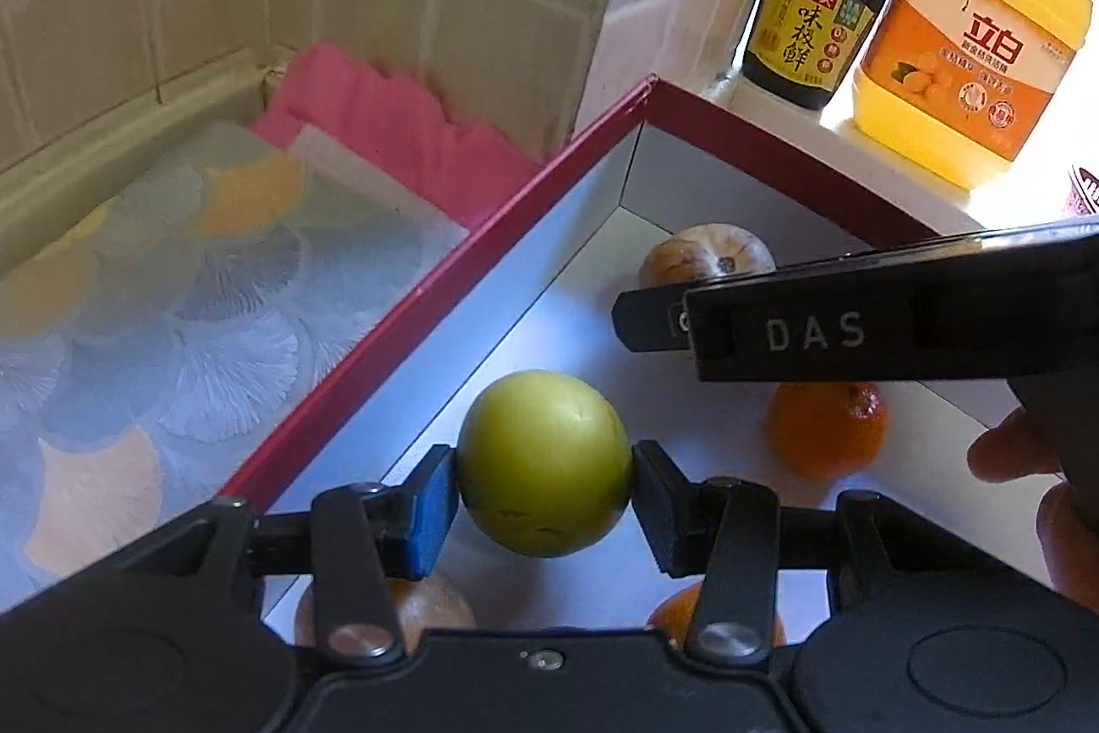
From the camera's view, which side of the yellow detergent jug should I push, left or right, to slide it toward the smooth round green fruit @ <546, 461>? Right
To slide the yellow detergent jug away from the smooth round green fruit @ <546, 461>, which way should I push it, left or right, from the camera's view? Right
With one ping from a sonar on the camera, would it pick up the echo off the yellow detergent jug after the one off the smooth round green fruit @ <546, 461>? Yes
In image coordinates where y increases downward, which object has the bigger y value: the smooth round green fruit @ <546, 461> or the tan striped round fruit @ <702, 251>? The smooth round green fruit
